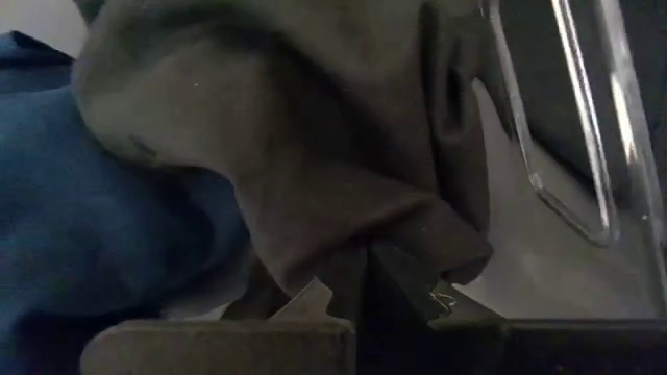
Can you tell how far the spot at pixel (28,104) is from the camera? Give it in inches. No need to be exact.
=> 5 in
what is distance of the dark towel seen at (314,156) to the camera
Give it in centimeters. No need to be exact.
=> 10 cm
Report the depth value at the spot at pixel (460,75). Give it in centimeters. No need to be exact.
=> 10 cm
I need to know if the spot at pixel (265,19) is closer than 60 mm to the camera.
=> No
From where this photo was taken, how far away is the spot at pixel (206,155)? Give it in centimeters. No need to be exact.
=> 10 cm
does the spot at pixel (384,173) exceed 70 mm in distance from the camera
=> Yes
